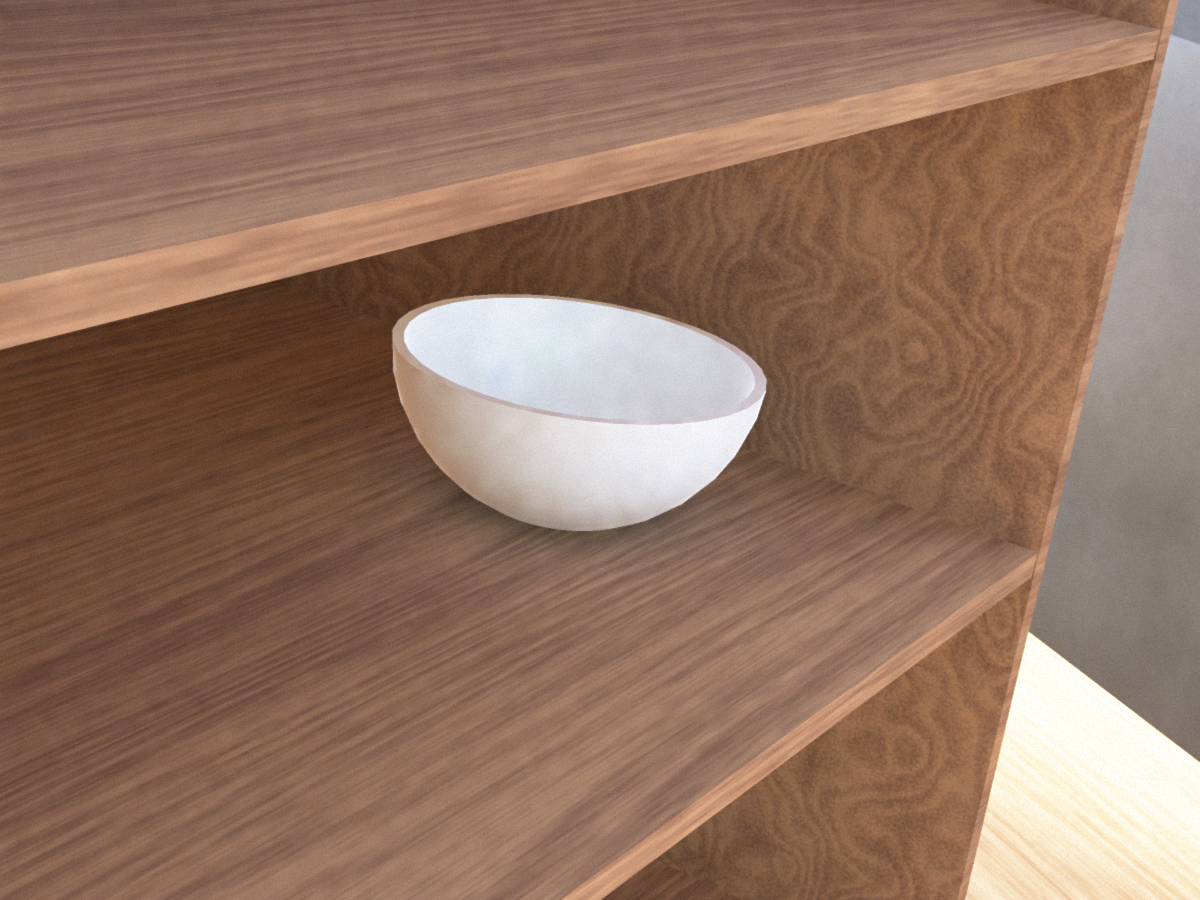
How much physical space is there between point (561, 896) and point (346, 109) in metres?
0.148

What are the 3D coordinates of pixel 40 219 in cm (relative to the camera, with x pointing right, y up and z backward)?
(-6.3, 2.6, -23.8)

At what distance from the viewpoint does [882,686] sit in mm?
486

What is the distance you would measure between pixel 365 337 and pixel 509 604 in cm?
18.1

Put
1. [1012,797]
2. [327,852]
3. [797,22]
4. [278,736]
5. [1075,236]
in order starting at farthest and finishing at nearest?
[1012,797] > [1075,236] > [797,22] > [278,736] > [327,852]

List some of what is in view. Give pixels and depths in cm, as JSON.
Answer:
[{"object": "bowl", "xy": [579, 380], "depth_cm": 57.5}]

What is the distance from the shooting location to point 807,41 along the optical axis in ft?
1.382

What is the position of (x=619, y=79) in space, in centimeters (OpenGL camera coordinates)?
(0.3, 6.3, -35.9)

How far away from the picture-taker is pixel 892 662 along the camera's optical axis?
48.7 cm

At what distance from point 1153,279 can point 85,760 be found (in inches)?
27.50

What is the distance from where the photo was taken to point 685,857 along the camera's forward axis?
2.116ft

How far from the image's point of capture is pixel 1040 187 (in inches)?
21.03

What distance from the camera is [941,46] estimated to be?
439 mm

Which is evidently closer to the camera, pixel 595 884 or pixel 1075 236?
pixel 595 884

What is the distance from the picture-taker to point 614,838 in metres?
0.396

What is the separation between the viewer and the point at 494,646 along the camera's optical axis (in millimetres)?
463

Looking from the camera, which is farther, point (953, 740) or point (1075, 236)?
point (953, 740)

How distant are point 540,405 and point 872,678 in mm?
137
